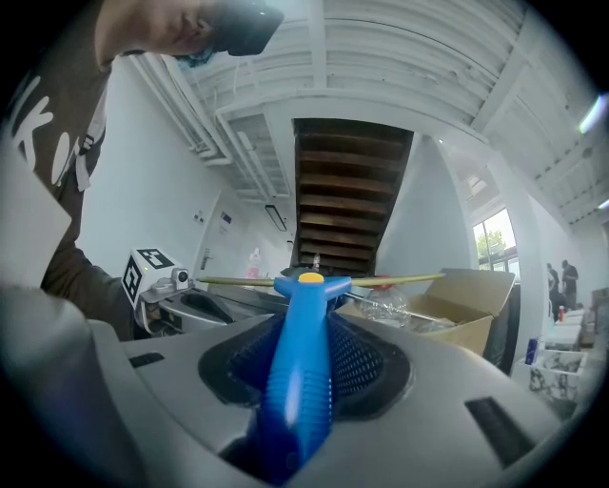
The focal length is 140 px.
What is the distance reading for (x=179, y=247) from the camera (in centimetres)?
146.5

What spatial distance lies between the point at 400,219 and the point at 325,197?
1017mm

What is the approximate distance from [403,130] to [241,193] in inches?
105.19

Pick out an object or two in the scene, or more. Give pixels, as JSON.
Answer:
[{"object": "squeegee", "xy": [300, 380]}, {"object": "thin yellow-green blade", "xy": [397, 279]}]

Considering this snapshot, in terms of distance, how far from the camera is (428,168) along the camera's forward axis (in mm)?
1057

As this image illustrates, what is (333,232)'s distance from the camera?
86.51 inches

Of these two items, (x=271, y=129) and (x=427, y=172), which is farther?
(x=271, y=129)

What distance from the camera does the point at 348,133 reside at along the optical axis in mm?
1280

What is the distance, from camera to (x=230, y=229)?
2473mm

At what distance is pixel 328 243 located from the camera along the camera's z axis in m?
2.372

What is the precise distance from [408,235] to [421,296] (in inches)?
33.37

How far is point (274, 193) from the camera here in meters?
2.437

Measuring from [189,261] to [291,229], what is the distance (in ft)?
9.158

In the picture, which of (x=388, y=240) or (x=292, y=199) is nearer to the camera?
(x=388, y=240)

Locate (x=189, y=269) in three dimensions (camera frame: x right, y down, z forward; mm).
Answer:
(-1610, 366, 1640)

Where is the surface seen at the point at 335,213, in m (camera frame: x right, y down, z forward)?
(0.409, -0.410, 2.004)

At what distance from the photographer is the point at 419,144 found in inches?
45.38

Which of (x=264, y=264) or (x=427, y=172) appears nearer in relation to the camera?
(x=427, y=172)
